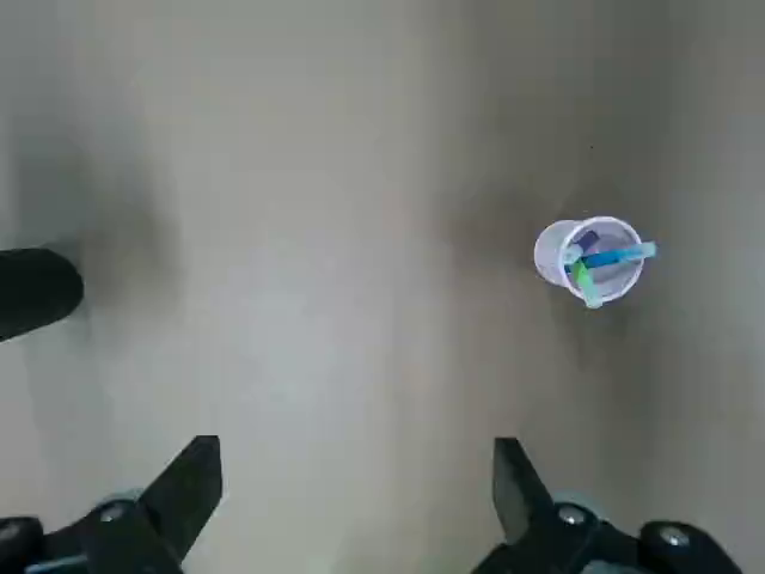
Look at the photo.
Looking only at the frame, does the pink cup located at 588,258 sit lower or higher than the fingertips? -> higher
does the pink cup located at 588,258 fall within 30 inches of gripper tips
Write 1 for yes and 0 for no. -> 1
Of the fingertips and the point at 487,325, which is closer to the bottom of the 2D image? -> the fingertips
